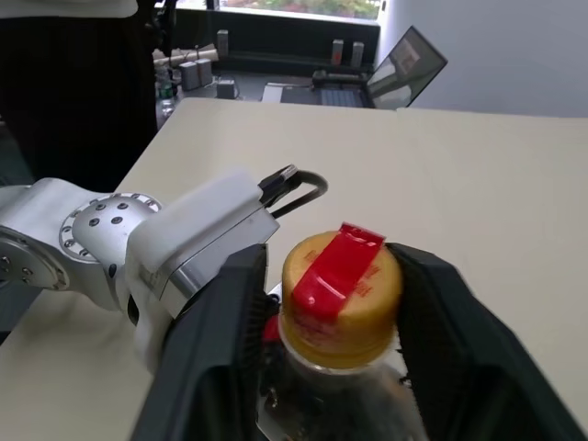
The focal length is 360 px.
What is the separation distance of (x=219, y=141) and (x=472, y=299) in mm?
500

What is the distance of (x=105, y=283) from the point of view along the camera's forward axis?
0.209 meters

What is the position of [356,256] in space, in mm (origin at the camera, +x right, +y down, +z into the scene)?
(16, 9, 86)

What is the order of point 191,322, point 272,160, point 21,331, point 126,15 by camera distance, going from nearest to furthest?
point 191,322, point 21,331, point 272,160, point 126,15

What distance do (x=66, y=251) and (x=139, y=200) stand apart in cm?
5.1

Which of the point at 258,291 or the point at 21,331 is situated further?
the point at 21,331

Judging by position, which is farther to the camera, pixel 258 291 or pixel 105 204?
pixel 105 204

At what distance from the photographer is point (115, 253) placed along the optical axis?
0.195 m

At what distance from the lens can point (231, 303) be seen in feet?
0.223

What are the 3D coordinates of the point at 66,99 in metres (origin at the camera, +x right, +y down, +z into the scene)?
(-0.398, -0.215, 0.647)

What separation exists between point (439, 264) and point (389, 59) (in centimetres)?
107.8

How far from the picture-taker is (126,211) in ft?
0.708

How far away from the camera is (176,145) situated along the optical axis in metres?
0.522

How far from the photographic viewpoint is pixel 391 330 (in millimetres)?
85

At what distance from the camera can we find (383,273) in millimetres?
84

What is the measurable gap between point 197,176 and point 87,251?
0.870ft

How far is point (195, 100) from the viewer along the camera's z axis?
0.661m

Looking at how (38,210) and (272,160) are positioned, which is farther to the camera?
(272,160)

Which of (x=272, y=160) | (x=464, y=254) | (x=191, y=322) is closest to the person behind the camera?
(x=191, y=322)

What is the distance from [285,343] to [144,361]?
0.309ft

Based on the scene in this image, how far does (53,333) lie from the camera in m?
0.282

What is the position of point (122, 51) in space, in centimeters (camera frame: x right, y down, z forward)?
(-29.9, -30.3, 65.2)

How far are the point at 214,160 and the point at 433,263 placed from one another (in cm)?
44.3
